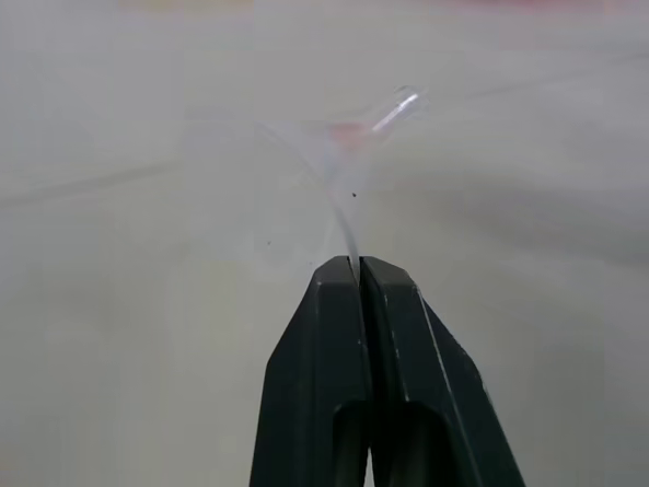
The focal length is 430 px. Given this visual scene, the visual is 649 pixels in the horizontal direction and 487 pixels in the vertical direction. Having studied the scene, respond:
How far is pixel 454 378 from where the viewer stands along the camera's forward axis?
6.1cm

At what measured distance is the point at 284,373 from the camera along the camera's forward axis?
0.203ft

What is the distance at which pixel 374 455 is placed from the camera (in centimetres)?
6.6

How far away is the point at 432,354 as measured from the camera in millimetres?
63

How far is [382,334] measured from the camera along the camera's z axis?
67mm

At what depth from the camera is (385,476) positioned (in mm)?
65

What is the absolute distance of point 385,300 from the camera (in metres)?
0.070
